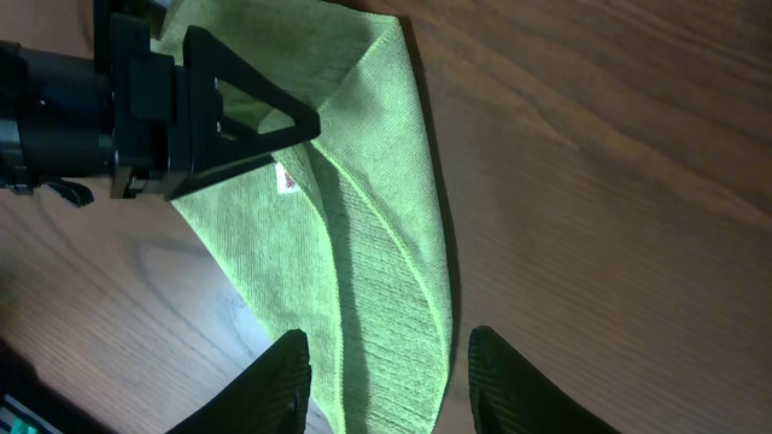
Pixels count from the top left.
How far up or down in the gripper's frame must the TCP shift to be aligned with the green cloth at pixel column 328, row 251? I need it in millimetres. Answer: 68mm down.
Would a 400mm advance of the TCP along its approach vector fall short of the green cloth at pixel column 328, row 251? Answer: No.
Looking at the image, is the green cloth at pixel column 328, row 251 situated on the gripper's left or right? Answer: Left.
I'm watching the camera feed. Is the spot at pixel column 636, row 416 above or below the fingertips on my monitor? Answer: Below.
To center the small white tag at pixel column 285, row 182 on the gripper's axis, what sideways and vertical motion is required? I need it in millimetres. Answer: 71mm left and 24mm down.
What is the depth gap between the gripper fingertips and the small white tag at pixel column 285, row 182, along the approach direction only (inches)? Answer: 7.6in.
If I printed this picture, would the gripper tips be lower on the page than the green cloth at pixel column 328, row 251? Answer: Yes.
